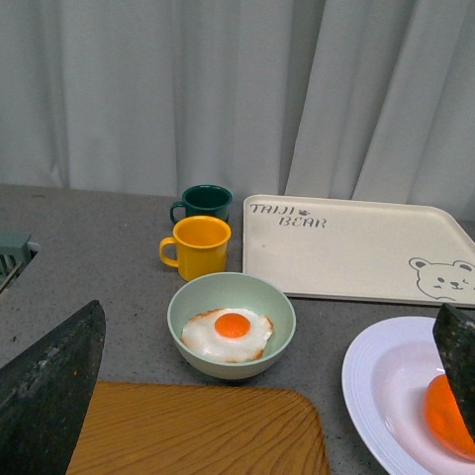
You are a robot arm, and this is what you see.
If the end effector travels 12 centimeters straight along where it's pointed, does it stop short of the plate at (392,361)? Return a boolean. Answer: True
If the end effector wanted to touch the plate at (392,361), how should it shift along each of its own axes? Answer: 16 centimeters to the right, 25 centimeters down, 22 centimeters forward
